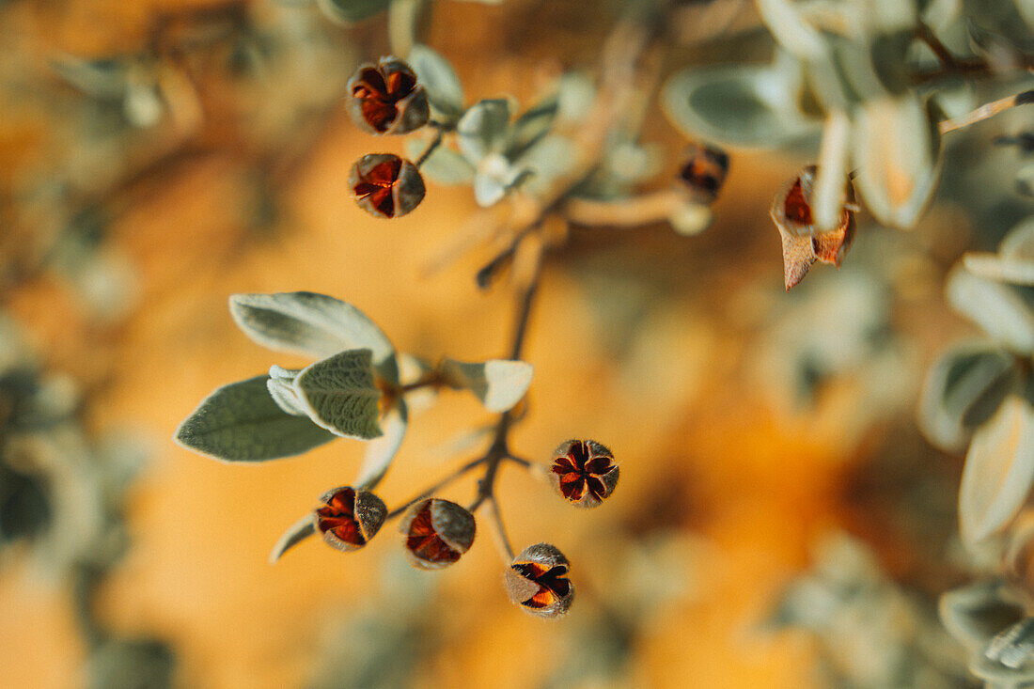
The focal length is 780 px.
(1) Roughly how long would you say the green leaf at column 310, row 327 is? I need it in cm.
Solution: Approximately 1.9 centimeters.
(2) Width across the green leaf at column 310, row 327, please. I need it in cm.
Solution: Maybe 0.7 centimeters.
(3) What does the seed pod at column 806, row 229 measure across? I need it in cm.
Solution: Probably around 0.7 centimeters.
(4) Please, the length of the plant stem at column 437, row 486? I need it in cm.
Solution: I'd guess 1.3 centimeters.
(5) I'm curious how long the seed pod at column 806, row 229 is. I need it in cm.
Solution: Approximately 1.1 centimeters.
